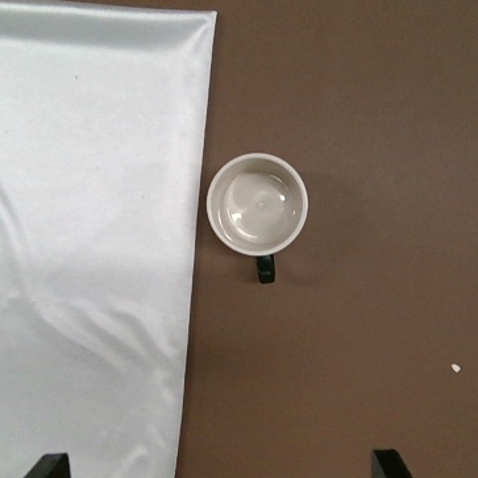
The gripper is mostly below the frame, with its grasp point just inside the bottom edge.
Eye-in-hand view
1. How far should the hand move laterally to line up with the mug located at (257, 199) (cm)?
1.6 to the right
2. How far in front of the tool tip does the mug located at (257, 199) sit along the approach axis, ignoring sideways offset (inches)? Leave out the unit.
15.9
